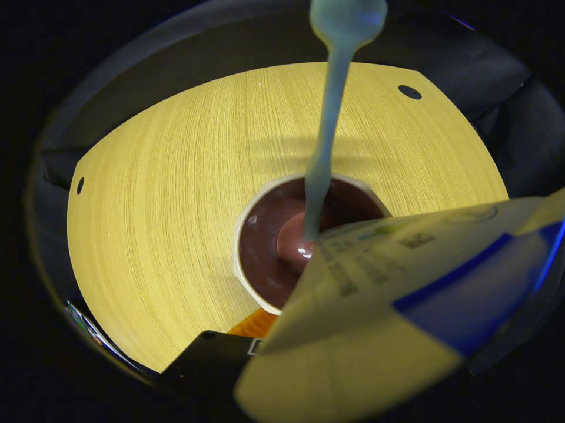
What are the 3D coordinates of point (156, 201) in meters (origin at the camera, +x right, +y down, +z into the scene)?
(-0.209, -0.019, 0.259)

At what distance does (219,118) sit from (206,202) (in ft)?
0.571

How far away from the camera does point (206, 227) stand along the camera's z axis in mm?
245

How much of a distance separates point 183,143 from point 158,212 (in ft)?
0.446

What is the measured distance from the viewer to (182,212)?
0.252m

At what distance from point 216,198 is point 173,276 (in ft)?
0.486

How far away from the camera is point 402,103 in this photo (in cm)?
26.1

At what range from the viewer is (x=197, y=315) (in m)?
0.223

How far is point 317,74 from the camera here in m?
0.272

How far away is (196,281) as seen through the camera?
0.761ft

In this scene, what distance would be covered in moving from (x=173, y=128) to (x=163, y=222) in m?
0.201

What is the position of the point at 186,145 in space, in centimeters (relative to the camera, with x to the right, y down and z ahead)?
(-17.0, -12.7, 27.6)

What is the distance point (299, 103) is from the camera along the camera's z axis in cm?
27.4

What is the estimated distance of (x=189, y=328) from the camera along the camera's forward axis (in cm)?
21.4

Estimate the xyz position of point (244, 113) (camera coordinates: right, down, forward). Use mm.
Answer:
(-74, -191, 283)

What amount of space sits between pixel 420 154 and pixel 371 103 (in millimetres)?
142

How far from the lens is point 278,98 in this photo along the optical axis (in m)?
0.279

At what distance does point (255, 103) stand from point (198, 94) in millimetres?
144
